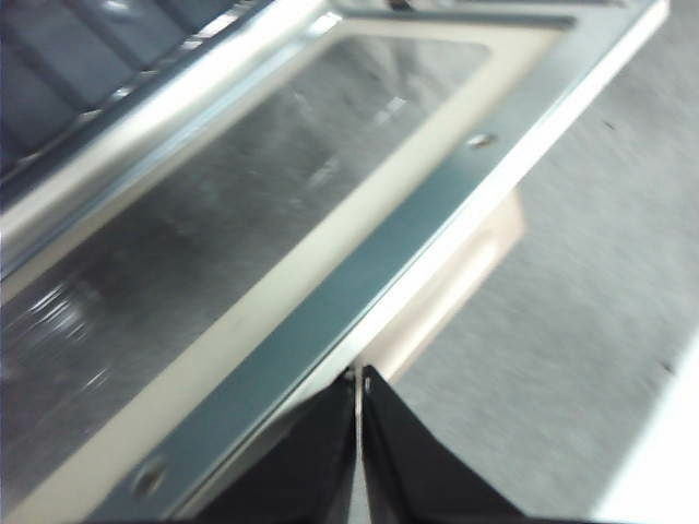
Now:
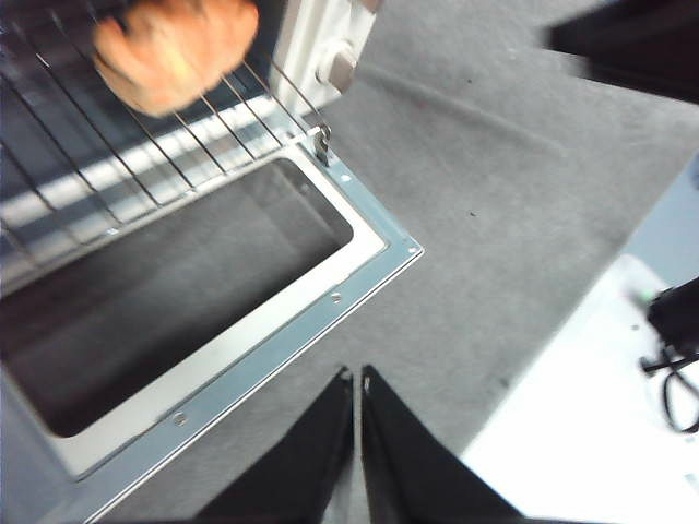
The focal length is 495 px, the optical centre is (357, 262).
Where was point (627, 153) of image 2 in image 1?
out of view
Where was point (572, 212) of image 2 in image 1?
out of view
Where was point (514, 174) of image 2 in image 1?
[681, 56]
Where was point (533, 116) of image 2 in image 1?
out of view
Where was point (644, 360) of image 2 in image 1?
out of view
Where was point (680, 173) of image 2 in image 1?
out of view
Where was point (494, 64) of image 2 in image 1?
out of view
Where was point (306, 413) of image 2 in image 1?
on the gripper
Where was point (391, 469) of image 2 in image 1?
on the gripper
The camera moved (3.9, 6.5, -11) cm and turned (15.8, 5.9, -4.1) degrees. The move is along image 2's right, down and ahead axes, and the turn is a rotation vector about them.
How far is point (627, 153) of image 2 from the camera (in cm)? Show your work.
Match in image 1: out of view, so can't triangulate
Depth by eye: about 61.3 cm
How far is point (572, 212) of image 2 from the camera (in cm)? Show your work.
Match in image 1: out of view, so can't triangulate
Depth by eye: about 53.0 cm
